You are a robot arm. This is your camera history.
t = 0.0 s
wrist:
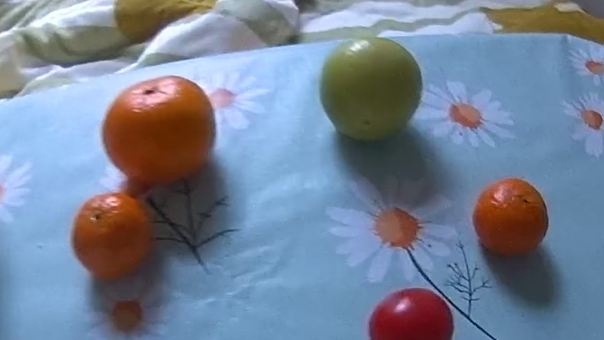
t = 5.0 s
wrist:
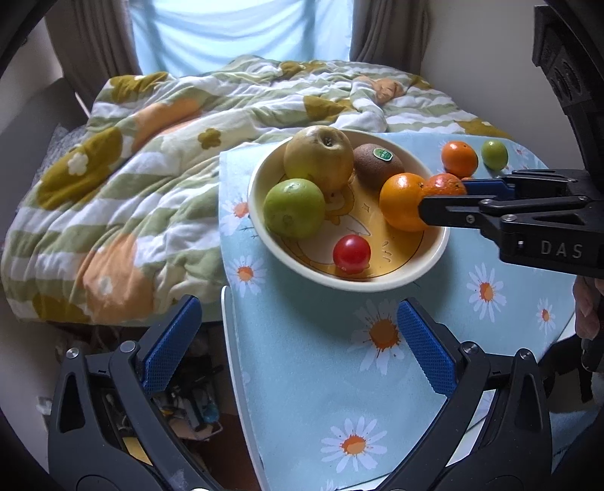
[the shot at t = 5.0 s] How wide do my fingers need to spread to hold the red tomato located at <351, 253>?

It's about 3.1 centimeters across.

